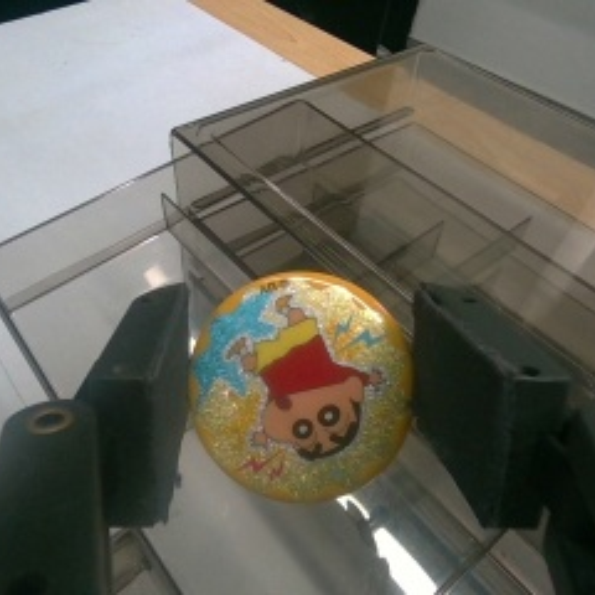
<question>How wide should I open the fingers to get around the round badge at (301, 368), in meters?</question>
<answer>I'd estimate 0.037 meters.</answer>
